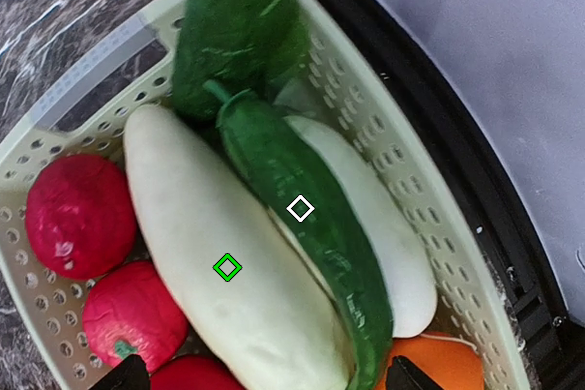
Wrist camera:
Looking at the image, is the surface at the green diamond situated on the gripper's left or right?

Left

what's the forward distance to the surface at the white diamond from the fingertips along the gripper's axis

4.5 centimeters

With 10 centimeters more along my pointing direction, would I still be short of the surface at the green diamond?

No

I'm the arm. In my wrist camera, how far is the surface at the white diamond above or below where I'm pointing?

Up: 3.6 centimeters

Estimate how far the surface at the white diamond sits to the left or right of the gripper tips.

Right: 1.2 centimeters

